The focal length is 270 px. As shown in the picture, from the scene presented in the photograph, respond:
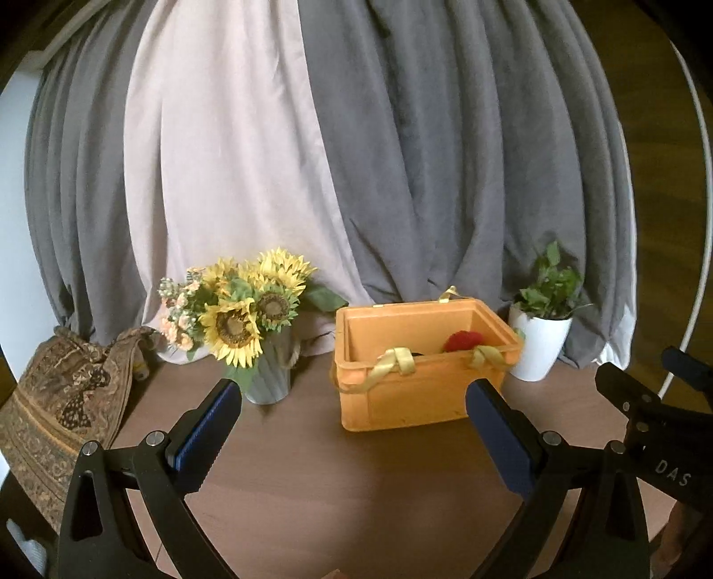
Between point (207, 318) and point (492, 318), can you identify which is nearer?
point (207, 318)

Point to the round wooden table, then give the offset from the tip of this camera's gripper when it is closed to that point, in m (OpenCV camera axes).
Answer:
(312, 481), offset (-0.058, 0.218, 0.193)

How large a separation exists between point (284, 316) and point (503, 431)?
32.5cm

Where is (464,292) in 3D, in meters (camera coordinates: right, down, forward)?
(0.233, -0.020, 0.543)

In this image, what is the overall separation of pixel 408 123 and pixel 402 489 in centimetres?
58.5

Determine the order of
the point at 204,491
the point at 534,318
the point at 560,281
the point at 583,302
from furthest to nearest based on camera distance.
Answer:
the point at 583,302 > the point at 534,318 > the point at 560,281 > the point at 204,491

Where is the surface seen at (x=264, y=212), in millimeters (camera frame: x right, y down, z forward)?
(-173, -176, 495)

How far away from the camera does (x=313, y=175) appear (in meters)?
0.48

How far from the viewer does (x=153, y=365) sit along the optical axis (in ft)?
1.85

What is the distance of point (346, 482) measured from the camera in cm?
32.2

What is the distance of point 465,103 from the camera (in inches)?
15.13

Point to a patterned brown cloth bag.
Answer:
(62,401)

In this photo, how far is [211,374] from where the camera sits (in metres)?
0.56

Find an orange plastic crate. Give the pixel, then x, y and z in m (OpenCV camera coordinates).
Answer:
(414, 392), at (0.091, 0.134, 0.386)

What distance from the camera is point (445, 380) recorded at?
1.242ft

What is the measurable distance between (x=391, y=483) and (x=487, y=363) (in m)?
0.22

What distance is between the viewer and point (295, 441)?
0.40 metres

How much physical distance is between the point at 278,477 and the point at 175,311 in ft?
0.93

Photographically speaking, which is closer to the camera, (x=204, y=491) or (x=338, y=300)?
(x=204, y=491)

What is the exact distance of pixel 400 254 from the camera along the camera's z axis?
0.52 meters
